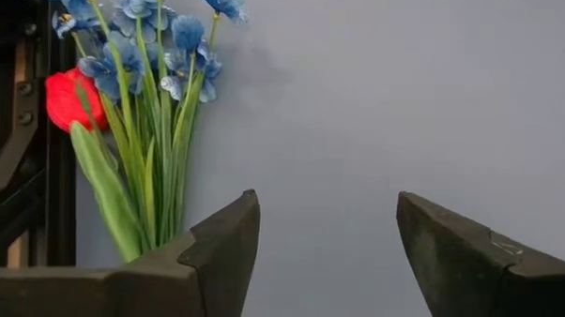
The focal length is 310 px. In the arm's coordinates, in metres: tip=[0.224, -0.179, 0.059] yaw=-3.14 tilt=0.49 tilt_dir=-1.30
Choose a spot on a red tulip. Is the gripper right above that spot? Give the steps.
Red tulip: at (70, 98)
Spot straight below the gripper: (336, 198)
Offset right in the picture ≈ -0.160 m
Offset up in the picture ≈ 0.060 m
Picture right, in the arm's axes = (cos(yaw), sin(yaw)) = (cos(-3.14), sin(-3.14)) = (-1.000, -0.002)
Picture up, in the arm's axes = (-sin(yaw), cos(yaw)) = (0.002, -1.000)
Move = offset right × picture right + offset up × picture up = -0.160 × (-1.000, -0.002) + 0.060 × (0.002, -1.000) = (0.160, -0.060) m
Target = tip + move = (0.224, -0.179) + (0.160, -0.060) = (0.384, -0.239) m
Length of the move = √(0.160² + (-0.060)²) = 0.171 m
Lined up (within 0.02 m)? 0.171 ≥ 0.02, so no
